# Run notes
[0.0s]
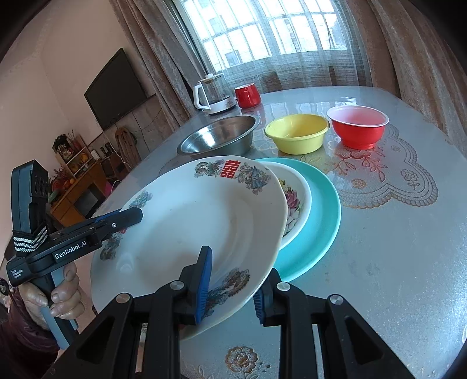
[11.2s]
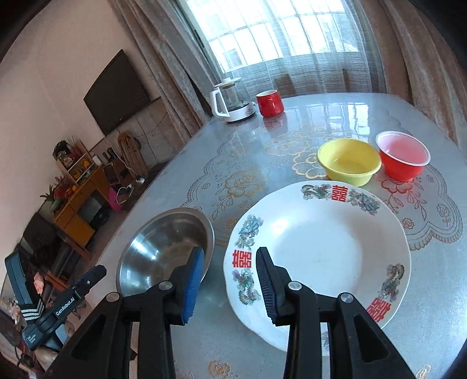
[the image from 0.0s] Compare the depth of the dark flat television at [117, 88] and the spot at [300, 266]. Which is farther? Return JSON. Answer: {"estimate": "dark flat television at [117, 88]"}
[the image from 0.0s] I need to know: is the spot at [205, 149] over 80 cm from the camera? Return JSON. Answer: {"estimate": false}
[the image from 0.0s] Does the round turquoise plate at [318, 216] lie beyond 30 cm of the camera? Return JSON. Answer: {"estimate": false}
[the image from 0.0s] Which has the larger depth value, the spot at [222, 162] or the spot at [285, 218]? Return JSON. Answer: {"estimate": "spot at [222, 162]"}
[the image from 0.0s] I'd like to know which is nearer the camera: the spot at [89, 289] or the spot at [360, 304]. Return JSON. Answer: {"estimate": "spot at [360, 304]"}
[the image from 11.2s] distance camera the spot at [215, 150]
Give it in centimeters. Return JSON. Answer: {"estimate_cm": 53.0}
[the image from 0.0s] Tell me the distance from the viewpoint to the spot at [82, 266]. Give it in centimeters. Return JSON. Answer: {"estimate_cm": 27.1}
